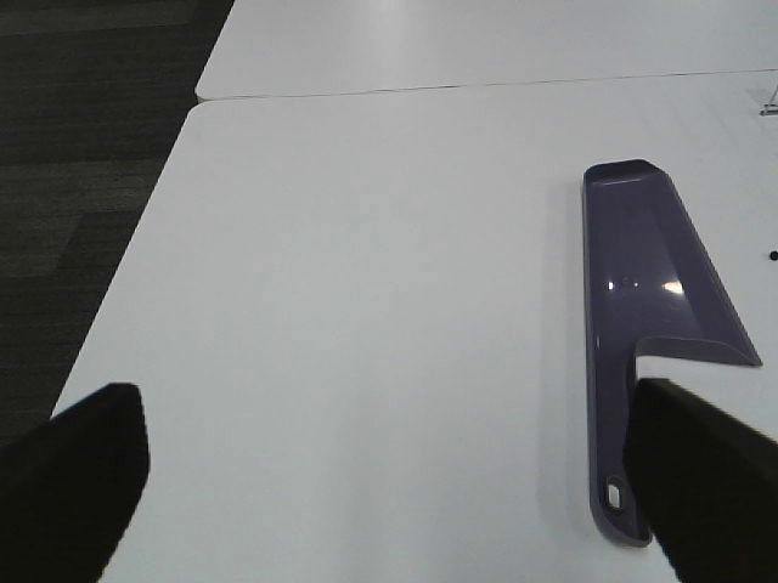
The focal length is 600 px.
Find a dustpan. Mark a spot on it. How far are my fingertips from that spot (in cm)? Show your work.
Where the fingertips would meet: pixel (386, 422), depth ≈ 12.1 cm
Dustpan: pixel (644, 279), depth ≈ 47.0 cm
Forward = object depth - fingertip depth = 47.0 - 12.1 = 34.9 cm
Right of the fingertips ≈ 20.1 cm
Down from the fingertips ≈ -2.0 cm
Straight-line distance = sqrt(forward^2 + right^2 + down^2) = sqrt(34.9^2 + 20.1^2 + (-2.0)^2) = 40.3 cm
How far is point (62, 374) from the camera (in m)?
1.36
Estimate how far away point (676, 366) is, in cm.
42.7
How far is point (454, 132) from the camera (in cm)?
61.5
